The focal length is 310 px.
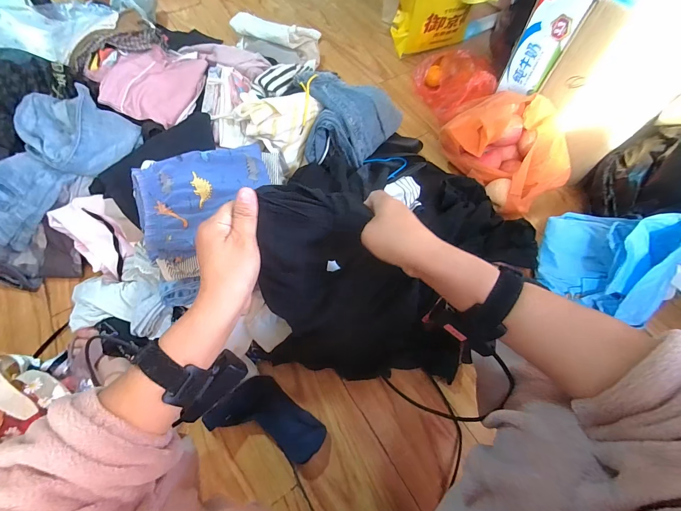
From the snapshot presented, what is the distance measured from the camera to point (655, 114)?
0.699 meters

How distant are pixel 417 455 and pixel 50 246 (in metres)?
0.878

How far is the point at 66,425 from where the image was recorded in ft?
0.722

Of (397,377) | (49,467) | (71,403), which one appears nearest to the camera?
(49,467)

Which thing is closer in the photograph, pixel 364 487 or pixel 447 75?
pixel 364 487

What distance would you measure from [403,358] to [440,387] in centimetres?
9.8

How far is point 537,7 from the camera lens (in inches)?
29.64

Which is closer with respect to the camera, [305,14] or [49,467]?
[49,467]

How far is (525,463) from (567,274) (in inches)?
21.48

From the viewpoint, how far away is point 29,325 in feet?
2.153

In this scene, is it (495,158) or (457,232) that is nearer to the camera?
(457,232)

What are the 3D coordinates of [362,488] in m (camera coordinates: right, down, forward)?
(0.038, 0.396, 0.534)

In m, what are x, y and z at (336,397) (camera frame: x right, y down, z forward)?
(-0.008, 0.269, 0.597)

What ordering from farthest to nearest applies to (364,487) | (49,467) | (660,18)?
(660,18) → (364,487) → (49,467)

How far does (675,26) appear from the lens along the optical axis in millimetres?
656

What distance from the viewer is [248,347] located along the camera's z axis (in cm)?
55.8

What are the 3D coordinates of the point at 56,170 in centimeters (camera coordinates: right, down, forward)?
(-59.3, -17.9, 65.8)

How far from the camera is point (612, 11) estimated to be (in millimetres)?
628

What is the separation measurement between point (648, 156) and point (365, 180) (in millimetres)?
598

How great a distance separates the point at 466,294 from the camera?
0.283 m

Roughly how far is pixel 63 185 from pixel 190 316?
64.2cm

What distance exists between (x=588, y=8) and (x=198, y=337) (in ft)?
3.159

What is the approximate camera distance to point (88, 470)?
211 millimetres
